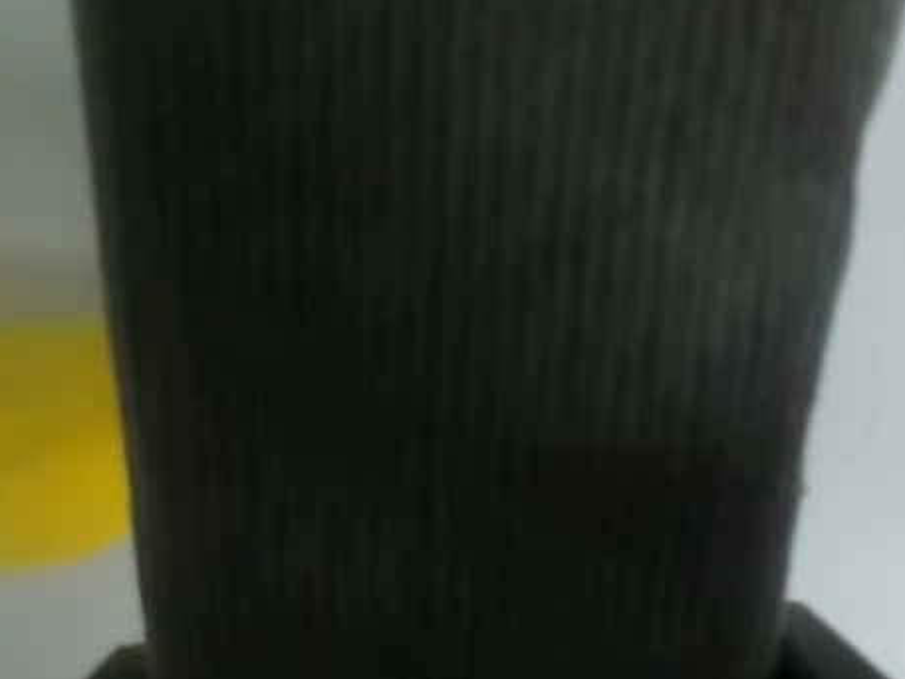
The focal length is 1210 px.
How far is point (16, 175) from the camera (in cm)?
22.5
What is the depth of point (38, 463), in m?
0.225
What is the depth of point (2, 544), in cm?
23.0
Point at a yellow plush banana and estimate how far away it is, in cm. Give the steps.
Location: (2, 425)
Edges: (7, 322), (7, 568)
Size in pixels = 568 - 322 = 246 px
True size: about 4.7 cm
Distance = focal length * true size / size in pixels = 1210 * 4.7 / 246 = 23.1 cm
